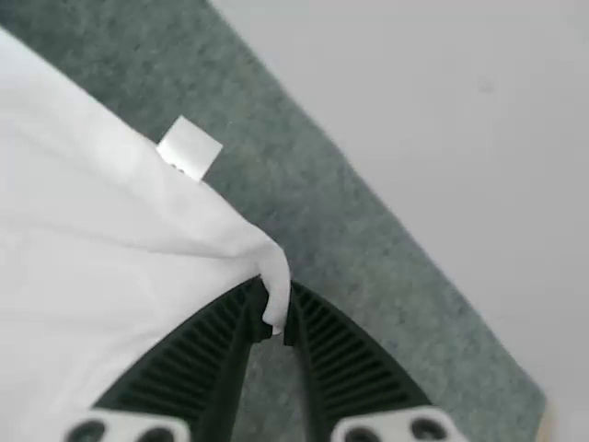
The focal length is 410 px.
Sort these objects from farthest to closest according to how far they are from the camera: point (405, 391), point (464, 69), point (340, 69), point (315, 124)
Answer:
point (315, 124), point (340, 69), point (464, 69), point (405, 391)

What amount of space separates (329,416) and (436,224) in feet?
0.94

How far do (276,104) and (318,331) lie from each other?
0.23 m

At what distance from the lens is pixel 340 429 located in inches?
2.95

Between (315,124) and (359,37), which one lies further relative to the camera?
(315,124)

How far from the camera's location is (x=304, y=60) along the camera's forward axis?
0.959 ft

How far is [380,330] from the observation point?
0.33 meters

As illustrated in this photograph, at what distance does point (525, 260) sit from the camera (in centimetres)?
32.7

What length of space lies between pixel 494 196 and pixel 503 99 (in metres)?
0.08

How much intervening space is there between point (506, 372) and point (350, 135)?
0.29 meters

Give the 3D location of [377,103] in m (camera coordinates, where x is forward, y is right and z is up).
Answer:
(0.288, 0.051, 0.082)

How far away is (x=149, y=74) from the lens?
0.25 metres

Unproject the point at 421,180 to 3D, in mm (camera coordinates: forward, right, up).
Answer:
(320, 90, 31)

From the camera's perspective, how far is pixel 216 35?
0.934 ft

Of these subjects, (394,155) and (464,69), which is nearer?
(464,69)

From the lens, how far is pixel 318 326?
0.11m

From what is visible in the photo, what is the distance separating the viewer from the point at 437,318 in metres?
0.37
